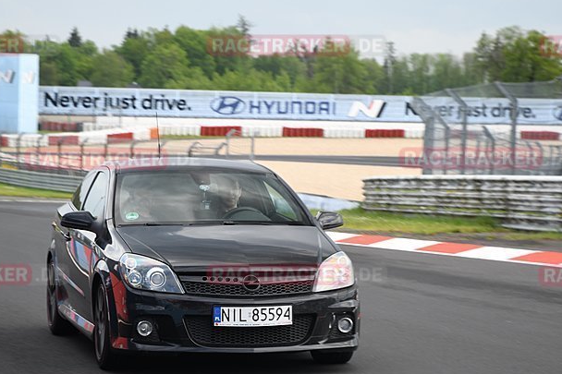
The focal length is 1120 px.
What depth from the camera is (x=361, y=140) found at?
203ft

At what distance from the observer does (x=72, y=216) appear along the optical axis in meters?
7.36

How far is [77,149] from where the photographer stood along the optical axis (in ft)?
173

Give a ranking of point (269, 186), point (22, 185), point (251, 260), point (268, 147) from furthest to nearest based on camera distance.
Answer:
point (268, 147) > point (22, 185) > point (269, 186) > point (251, 260)

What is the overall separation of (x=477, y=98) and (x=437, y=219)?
229 cm

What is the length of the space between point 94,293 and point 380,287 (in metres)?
4.62

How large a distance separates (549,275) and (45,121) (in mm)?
55857

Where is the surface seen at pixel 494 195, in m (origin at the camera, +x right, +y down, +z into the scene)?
(3.49, 0.14, 18.26)

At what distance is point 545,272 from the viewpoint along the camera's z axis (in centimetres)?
1263

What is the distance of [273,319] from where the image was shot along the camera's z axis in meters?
6.46

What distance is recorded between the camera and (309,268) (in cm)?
663

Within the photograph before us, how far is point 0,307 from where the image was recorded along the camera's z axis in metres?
9.90

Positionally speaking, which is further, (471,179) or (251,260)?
(471,179)

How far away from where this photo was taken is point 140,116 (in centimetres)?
6396

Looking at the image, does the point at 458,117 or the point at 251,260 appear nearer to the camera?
the point at 251,260

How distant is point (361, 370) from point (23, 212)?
18741 millimetres

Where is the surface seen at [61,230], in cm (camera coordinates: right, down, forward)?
(-166, 33, 854)

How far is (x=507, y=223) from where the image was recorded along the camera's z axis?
58.9 ft

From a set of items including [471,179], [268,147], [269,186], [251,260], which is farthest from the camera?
[268,147]

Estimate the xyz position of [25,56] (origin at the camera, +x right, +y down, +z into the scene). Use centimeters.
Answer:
(-1403, -716, 6188)

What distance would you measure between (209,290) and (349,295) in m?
0.88

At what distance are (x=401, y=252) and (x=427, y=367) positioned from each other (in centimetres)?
811

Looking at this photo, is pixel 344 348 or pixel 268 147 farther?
pixel 268 147
